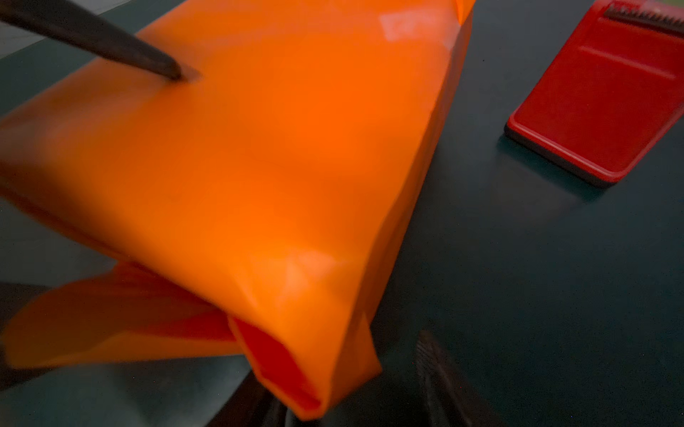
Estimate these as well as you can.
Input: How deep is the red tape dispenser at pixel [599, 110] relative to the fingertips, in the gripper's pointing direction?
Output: 5.7cm
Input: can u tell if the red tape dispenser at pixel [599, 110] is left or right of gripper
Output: right
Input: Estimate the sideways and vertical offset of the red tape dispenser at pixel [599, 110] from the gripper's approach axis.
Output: right by 11.9cm, up by 7.4cm
